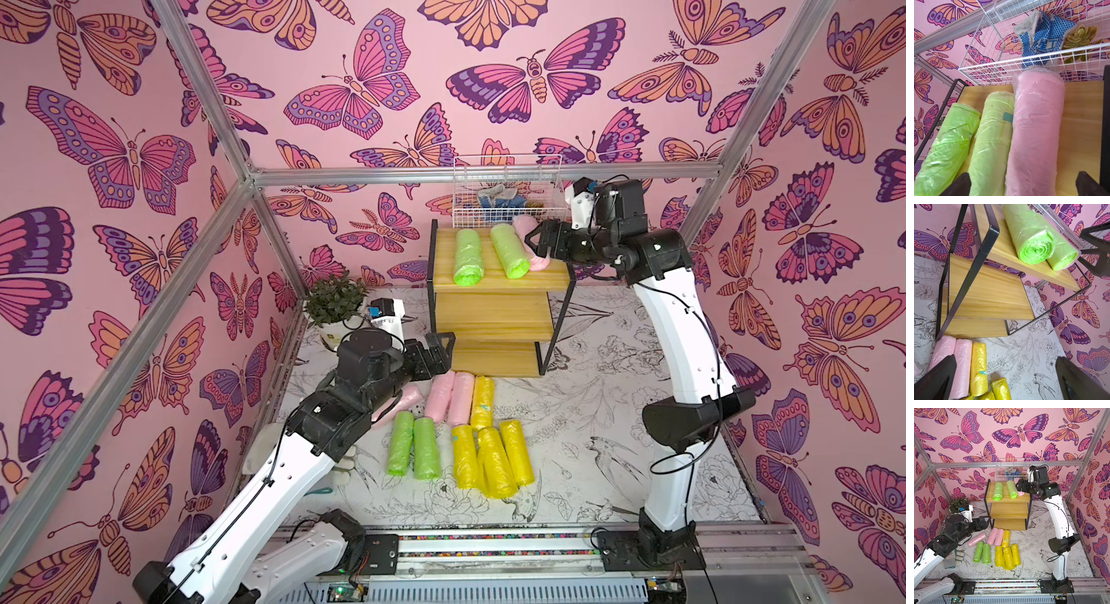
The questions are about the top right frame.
Q: Quick one: lateral offset from the jaws to the green roll at (991, 149) in centimeters? Just the number. Count left as positive.
A: 3.4
Q: Horizontal and vertical move so the jaws point at the pink roll at (1034, 138) in centimeters? Just the number. Positive means left and down.
A: -1.0, -1.2
Q: Please estimate how far the pink roll at (1034, 138) lies ahead of the gripper tips along its pointing axis. In centimeters, please. Just the number.
A: 3.1
Q: how far forward must the claw go to be level with the green roll at (991, 149)
In centimeters, please. Just the number.
A: 3.6
